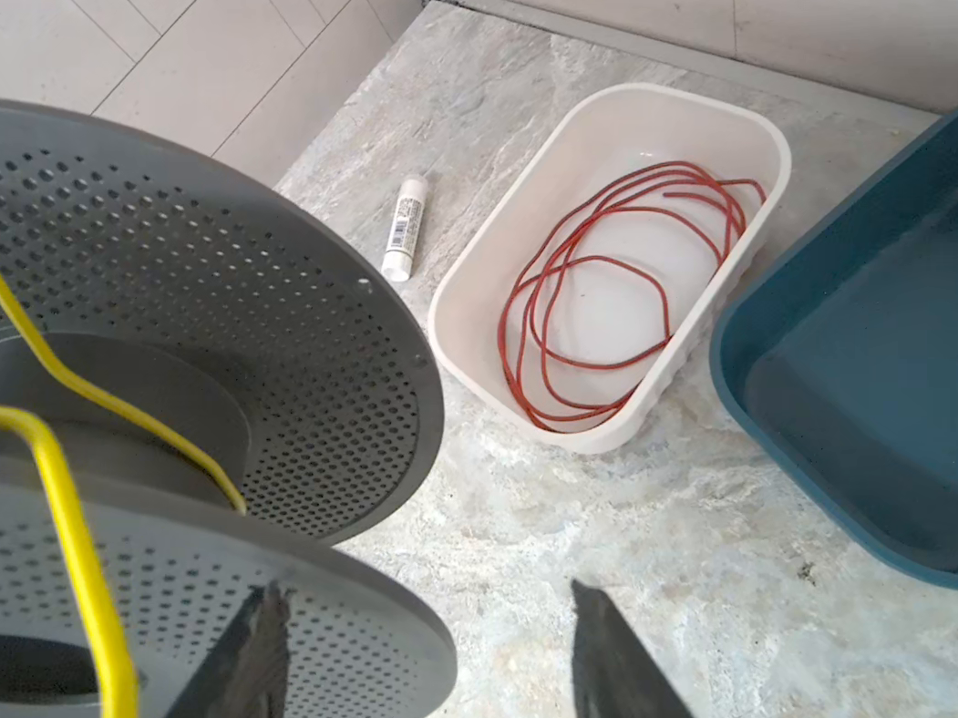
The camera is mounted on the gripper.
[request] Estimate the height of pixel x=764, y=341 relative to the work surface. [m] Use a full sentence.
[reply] Relative to the work surface, the height of pixel x=764, y=341 is 0.018 meters.
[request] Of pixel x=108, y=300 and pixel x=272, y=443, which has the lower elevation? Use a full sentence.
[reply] Of pixel x=108, y=300 and pixel x=272, y=443, pixel x=272, y=443 is lower.
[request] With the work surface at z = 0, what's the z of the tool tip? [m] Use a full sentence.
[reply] The fingertips are 0.315 meters off the work surface.
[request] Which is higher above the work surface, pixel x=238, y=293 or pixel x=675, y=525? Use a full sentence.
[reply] Of pixel x=238, y=293 and pixel x=675, y=525, pixel x=238, y=293 is higher.
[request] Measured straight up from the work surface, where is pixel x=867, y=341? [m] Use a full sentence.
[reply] Relative to the work surface, the height of pixel x=867, y=341 is 0.000 meters.
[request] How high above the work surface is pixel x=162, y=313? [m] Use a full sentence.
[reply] Measured up from the work surface, pixel x=162, y=313 is at 0.324 meters.
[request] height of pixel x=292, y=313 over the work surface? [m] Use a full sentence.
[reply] Relative to the work surface, the height of pixel x=292, y=313 is 0.310 meters.
